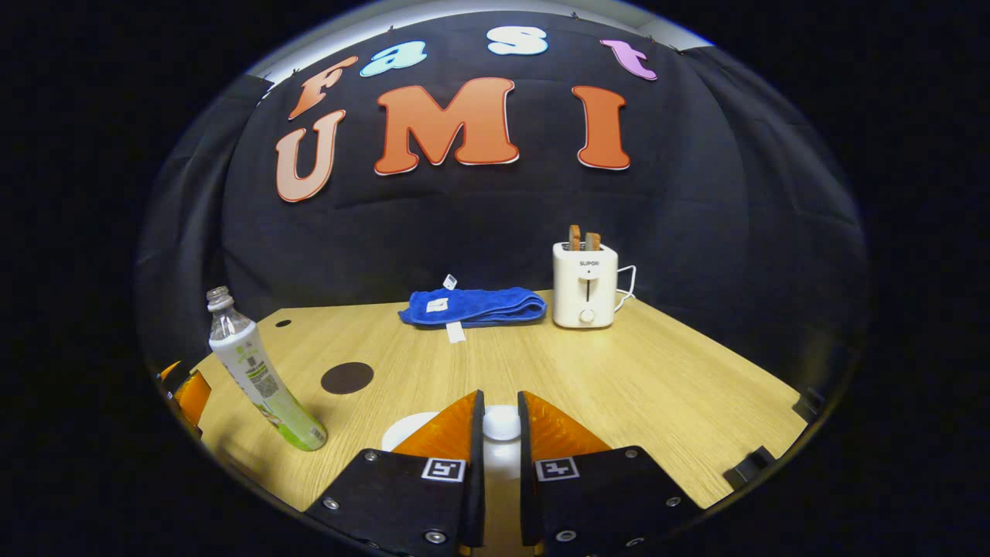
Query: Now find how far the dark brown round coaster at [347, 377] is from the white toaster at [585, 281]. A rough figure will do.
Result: 472 mm or so.
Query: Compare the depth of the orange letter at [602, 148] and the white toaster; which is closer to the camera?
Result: Pretty sure it's the white toaster.
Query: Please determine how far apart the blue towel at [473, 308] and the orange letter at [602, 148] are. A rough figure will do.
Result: Approximately 645 mm.
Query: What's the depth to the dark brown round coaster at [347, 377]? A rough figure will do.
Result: I'd say 320 mm.
